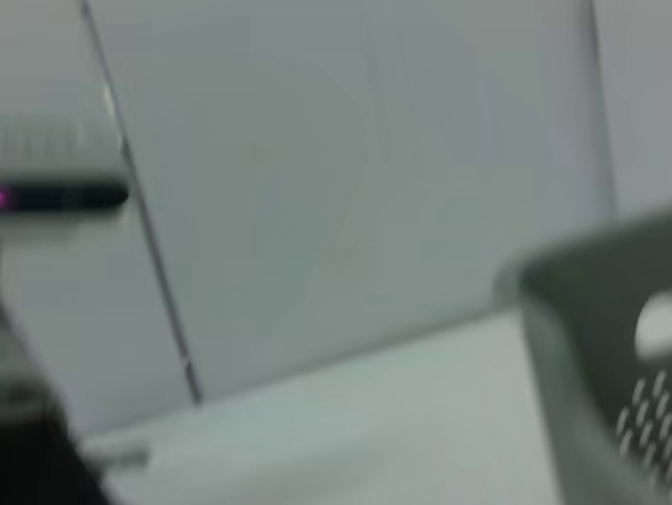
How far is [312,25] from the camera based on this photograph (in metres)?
0.738

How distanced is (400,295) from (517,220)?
105 mm

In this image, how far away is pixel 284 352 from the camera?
809 mm

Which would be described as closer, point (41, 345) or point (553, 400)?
point (553, 400)

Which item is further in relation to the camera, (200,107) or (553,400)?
(200,107)

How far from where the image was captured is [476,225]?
2.690 ft

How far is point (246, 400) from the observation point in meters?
0.794

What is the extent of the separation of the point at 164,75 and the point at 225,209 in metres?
0.104

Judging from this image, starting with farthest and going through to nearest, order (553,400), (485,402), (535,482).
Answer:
1. (485,402)
2. (535,482)
3. (553,400)

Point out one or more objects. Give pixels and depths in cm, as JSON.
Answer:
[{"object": "white table", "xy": [393, 448], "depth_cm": 68.6}]

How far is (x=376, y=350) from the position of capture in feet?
2.718

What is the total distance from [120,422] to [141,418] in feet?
0.052

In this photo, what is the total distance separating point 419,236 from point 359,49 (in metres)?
0.149

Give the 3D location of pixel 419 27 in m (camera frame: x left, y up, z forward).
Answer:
(-0.058, 0.156, 0.759)

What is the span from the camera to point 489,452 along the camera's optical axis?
0.658 meters

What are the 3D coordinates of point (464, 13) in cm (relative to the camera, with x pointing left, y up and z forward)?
(-8.9, 16.7, 76.5)

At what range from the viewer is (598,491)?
1.247 ft

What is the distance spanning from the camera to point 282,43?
0.736 metres
